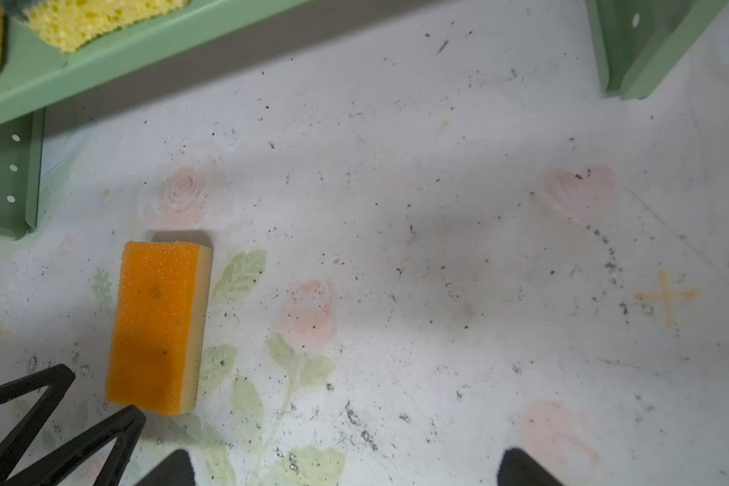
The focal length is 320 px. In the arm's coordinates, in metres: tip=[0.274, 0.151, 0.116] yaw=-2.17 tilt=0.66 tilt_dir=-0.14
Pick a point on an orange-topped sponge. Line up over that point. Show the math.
Orange-topped sponge: pixel (164, 282)
Spot straight below the gripper: (399, 392)
Offset right in the picture ≈ -0.167 m
Offset up in the picture ≈ 0.070 m
Picture right, in the arm's axes = (cos(yaw), sin(yaw)) = (cos(-2.17), sin(-2.17)) = (-0.564, -0.826)
Picture up, in the arm's axes = (-sin(yaw), cos(yaw)) = (0.826, -0.564)
Move = offset right · picture right + offset up · picture up = -0.167 · (-0.564, -0.826) + 0.070 · (0.826, -0.564) = (0.152, 0.098) m
Target = tip + move = (0.274, 0.151) + (0.152, 0.098) = (0.426, 0.249) m
Length of the move = √(0.152² + 0.098²) = 0.181 m
Lined up already (within 0.02 m)? 0.181 ≥ 0.02, so no
